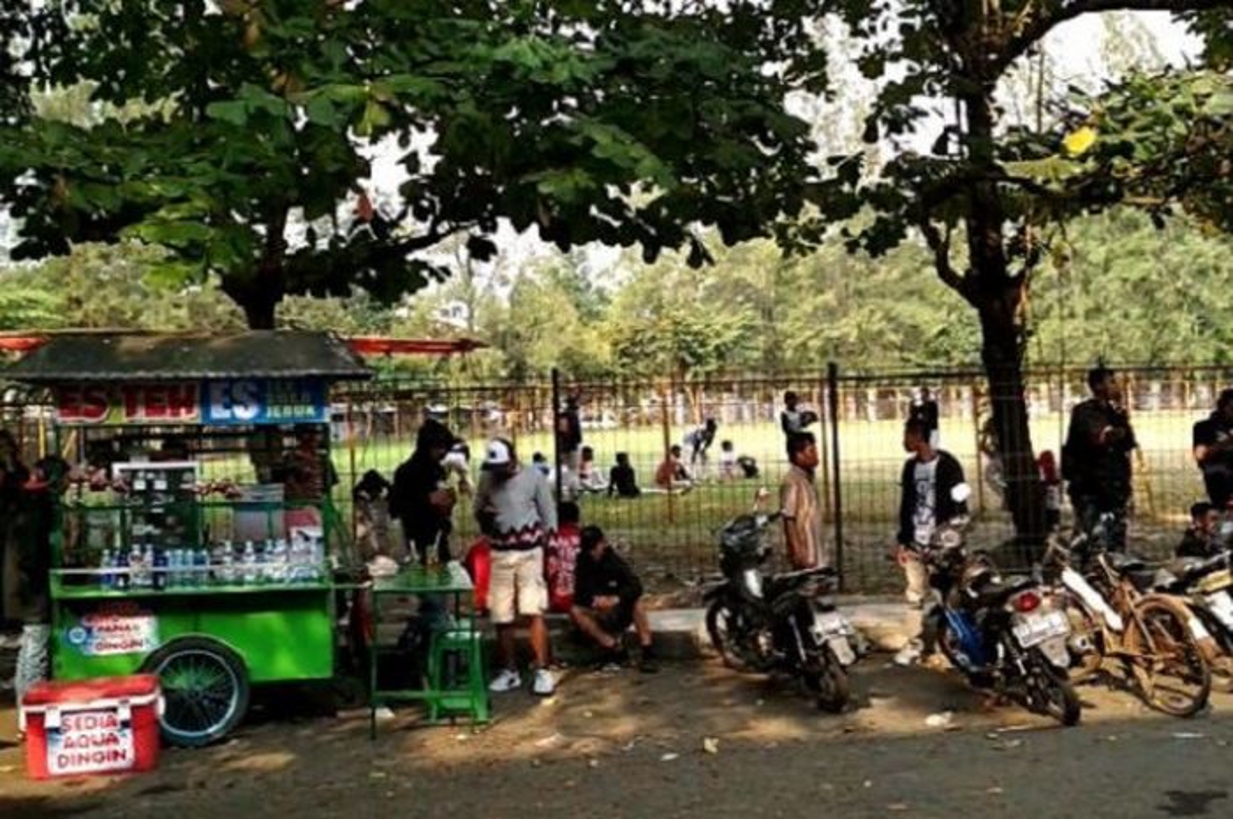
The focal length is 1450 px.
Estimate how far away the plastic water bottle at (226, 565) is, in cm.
836.7
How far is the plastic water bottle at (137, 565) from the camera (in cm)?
826.6
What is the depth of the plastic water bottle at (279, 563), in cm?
840.6
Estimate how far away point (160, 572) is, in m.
8.29
